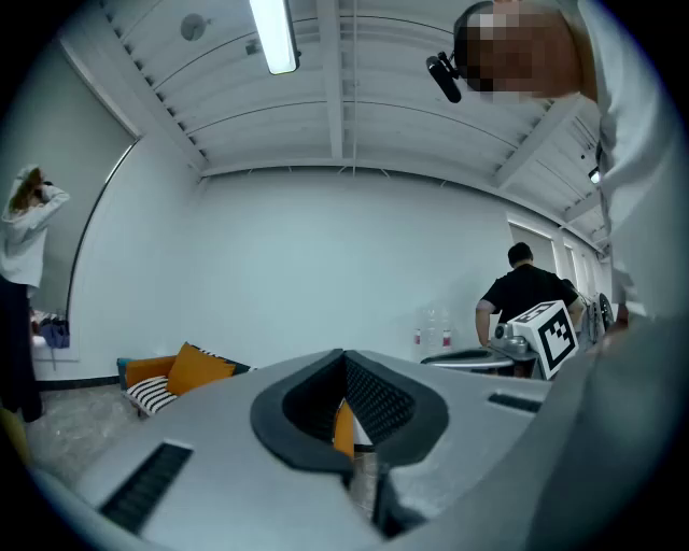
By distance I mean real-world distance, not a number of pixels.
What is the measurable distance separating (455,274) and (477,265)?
364 millimetres

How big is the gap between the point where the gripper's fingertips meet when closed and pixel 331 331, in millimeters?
1326

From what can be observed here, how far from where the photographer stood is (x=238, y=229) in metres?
1.618

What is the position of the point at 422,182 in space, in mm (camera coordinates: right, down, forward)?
(1034, -1210, 1861)

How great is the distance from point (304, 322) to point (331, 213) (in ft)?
3.770

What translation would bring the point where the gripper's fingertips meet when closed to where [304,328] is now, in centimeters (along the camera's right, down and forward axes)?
(-35.6, 42.6, 124.1)

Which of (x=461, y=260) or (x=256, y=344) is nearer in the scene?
(x=256, y=344)

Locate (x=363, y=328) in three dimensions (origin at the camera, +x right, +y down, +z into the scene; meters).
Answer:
(0.166, 0.480, 1.366)

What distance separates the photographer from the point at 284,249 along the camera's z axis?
1564mm

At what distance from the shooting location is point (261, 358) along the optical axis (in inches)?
49.30

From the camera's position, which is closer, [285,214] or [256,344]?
[256,344]

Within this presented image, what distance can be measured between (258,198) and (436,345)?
91.11 inches

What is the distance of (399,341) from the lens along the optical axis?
133.4cm

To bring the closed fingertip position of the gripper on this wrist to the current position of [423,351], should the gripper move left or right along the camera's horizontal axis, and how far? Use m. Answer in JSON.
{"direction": "right", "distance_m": 0.545}

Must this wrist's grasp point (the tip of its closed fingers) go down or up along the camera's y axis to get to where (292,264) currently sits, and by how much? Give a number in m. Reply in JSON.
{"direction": "up", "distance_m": 0.146}

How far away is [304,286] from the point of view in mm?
1462

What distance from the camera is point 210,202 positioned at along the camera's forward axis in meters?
1.729

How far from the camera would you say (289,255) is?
1546 mm

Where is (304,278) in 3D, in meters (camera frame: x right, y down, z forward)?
(-0.373, 0.041, 1.486)

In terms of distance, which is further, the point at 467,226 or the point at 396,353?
the point at 467,226

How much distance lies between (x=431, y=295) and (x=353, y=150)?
68.80 inches

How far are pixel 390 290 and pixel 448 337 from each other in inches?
25.88

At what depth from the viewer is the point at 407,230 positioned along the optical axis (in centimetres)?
166.2

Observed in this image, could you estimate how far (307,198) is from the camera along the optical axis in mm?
1751

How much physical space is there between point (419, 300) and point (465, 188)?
6.113 feet
